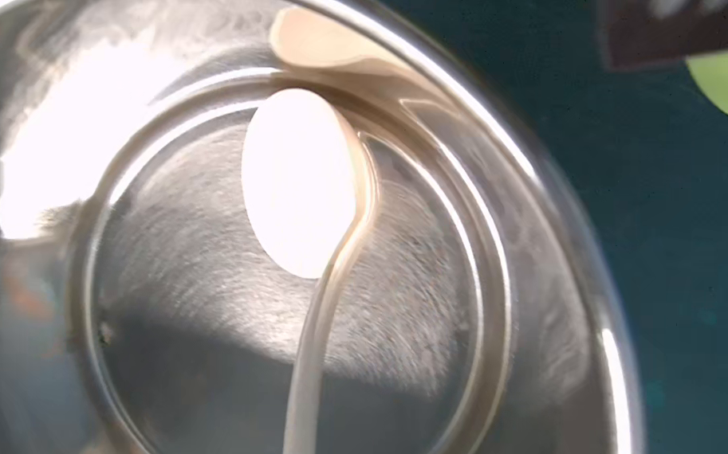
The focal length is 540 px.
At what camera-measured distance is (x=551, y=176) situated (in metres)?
0.138

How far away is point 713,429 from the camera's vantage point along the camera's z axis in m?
0.308

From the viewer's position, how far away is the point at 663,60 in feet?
0.343

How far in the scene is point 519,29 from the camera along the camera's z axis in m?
0.305

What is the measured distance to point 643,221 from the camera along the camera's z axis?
12.06 inches

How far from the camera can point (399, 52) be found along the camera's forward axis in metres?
0.139

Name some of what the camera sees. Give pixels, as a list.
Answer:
- spoon [301,192]

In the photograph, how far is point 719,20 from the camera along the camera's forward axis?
0.348ft

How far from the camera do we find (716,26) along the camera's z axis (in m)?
0.106
